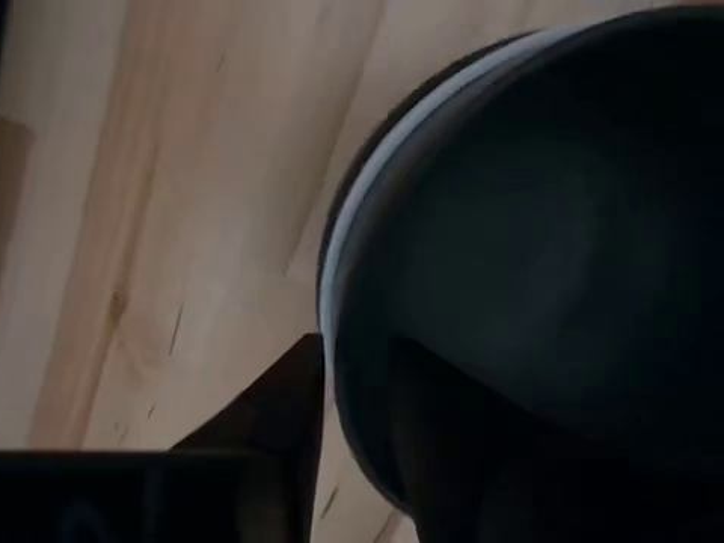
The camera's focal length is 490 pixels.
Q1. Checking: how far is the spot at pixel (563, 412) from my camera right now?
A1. Roughly 17.2 centimeters.

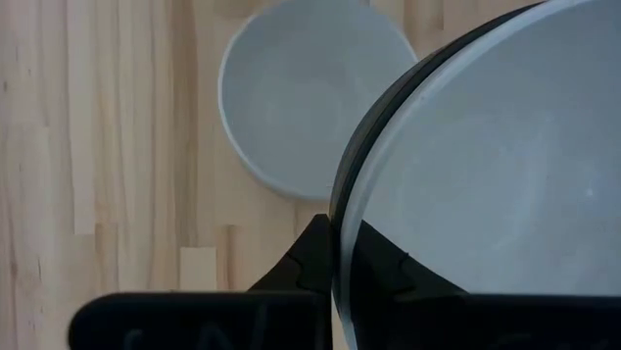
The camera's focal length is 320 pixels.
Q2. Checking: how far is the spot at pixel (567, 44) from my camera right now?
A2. Roughly 10.0 centimeters.

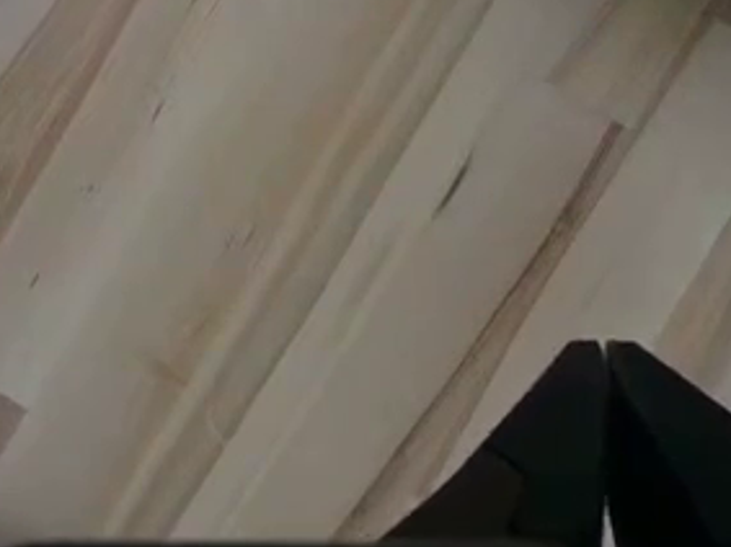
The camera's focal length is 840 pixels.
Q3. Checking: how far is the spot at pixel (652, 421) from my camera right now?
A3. Roughly 7.7 centimeters.

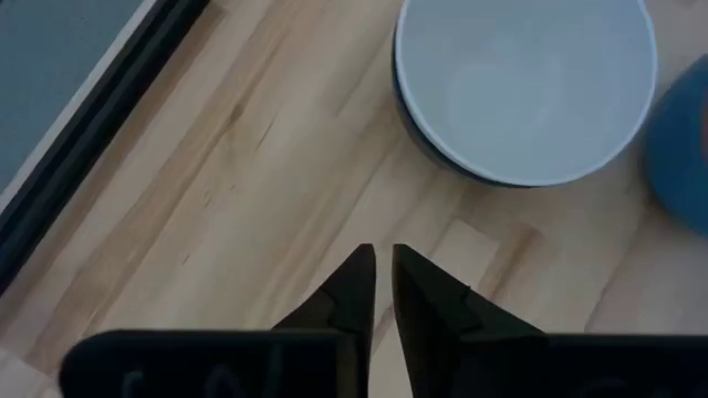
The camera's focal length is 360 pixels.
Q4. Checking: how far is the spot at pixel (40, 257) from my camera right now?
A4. Roughly 25.2 centimeters.

